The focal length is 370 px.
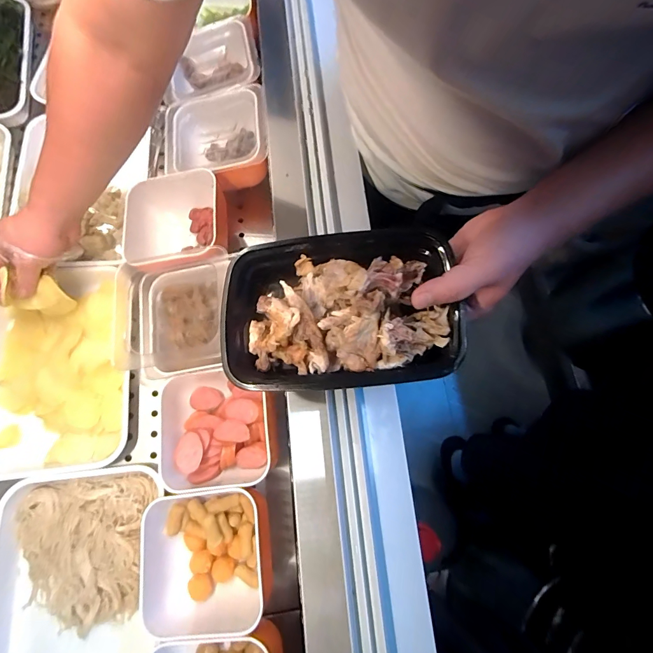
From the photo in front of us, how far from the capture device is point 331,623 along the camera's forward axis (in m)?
0.373

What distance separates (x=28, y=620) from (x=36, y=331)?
1.275ft

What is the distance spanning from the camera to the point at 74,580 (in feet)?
1.598

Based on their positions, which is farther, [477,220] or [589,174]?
[477,220]

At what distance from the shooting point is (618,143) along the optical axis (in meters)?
0.302

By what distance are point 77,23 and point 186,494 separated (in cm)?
50.9

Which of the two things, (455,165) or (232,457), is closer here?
(455,165)

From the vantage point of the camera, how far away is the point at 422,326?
32.7 centimetres

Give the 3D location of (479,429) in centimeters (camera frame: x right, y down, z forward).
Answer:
(62.2, 41.7, 150.5)

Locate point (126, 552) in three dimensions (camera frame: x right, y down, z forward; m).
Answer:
(-0.263, 0.296, 0.495)

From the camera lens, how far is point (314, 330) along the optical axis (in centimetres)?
32.9

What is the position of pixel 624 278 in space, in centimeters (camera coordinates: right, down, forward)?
(86.0, -14.0, 106.0)

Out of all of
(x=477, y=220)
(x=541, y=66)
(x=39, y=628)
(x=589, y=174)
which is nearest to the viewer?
(x=541, y=66)

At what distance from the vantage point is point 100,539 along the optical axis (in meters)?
0.499

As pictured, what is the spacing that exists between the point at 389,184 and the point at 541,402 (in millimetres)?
1310

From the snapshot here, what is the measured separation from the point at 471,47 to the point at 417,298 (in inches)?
6.96

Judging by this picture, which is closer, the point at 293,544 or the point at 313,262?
the point at 313,262

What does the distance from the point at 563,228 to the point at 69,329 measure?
2.152 ft

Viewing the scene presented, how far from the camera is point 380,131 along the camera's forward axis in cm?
40.0

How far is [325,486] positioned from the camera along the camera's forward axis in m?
0.408

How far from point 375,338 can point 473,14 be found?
0.230m

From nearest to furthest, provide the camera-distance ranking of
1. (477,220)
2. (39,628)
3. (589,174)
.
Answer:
(589,174) < (477,220) < (39,628)

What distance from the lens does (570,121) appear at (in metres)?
0.301
